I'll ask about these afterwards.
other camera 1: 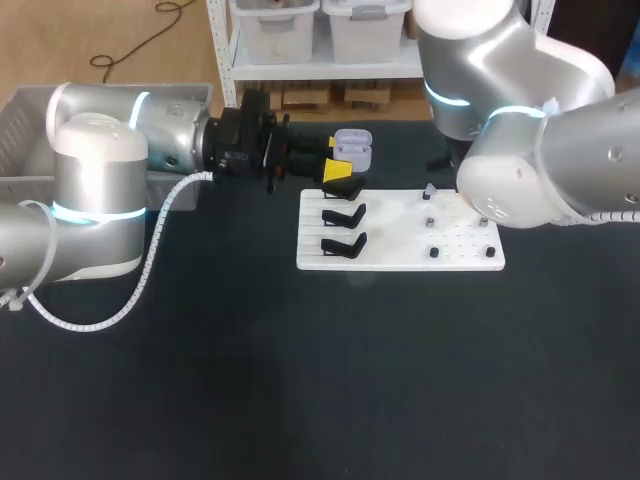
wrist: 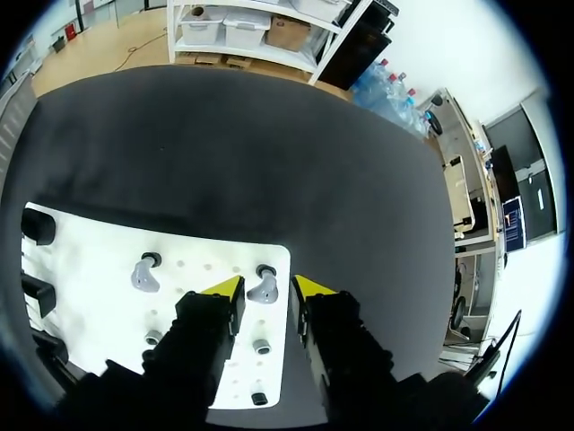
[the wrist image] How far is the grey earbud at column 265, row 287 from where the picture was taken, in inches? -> 3.8 in
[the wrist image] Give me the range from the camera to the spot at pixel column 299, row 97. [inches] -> 7.3 in
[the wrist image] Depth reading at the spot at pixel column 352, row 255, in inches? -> 6.3 in
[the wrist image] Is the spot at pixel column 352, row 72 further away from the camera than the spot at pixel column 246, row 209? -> yes
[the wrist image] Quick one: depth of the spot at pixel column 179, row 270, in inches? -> 4.4 in
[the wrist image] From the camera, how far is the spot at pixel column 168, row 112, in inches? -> 5.5 in
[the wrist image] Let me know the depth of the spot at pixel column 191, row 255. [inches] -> 4.6 in
